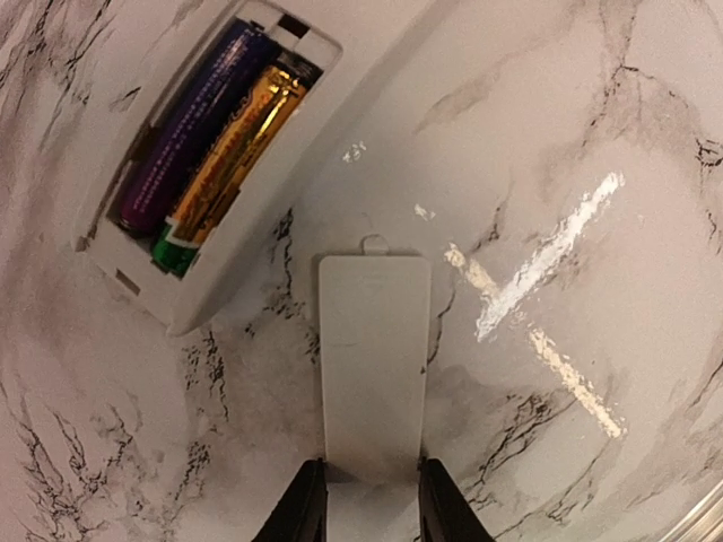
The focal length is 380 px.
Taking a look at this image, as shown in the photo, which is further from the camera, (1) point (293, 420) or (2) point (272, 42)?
(1) point (293, 420)

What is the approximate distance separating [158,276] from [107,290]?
37 mm

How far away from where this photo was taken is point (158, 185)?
2.40 inches

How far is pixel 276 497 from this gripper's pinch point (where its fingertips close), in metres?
0.031

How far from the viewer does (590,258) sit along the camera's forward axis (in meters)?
0.082

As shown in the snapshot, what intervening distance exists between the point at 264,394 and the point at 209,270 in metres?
0.041

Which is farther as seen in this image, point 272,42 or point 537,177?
point 537,177

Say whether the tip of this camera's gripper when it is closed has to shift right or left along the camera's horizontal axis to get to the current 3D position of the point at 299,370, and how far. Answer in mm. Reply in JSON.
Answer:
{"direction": "left", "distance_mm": 18}

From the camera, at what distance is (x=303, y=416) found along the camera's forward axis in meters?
0.092

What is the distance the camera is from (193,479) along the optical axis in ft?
0.323

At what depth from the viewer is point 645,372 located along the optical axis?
88 millimetres

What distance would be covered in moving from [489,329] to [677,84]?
0.285ft

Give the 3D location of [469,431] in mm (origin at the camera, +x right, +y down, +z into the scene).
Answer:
(26, 40, 92)

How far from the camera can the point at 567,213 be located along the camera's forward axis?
0.080 metres

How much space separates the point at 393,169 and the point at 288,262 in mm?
31

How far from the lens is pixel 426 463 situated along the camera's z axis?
87 mm

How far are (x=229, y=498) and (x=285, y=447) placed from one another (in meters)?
0.031

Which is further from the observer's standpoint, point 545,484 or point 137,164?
point 545,484

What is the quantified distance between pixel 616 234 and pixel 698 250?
3.3cm

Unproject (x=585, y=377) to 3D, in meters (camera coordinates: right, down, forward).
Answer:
(0.058, 0.026, 0.089)

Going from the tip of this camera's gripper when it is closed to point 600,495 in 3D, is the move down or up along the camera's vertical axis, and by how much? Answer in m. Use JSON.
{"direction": "down", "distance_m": 0.020}

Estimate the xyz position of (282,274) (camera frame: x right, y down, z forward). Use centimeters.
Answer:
(-1.9, -0.1, 8.4)

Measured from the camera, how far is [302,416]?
92mm

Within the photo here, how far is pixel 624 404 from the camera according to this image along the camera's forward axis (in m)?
0.091

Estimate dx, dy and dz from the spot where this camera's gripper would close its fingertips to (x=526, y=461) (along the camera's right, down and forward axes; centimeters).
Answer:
(4.4, -0.1, 0.1)
